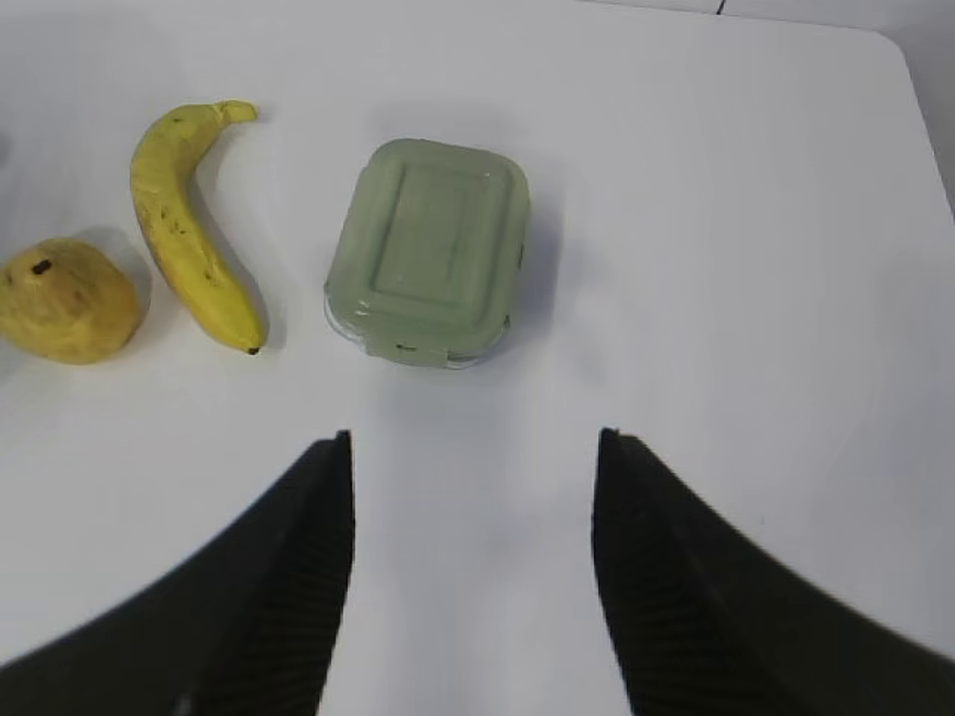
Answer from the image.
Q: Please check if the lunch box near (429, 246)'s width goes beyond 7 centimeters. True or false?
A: true
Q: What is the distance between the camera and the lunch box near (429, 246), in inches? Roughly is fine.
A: 16 inches
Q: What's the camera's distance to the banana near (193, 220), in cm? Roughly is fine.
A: 44 centimeters
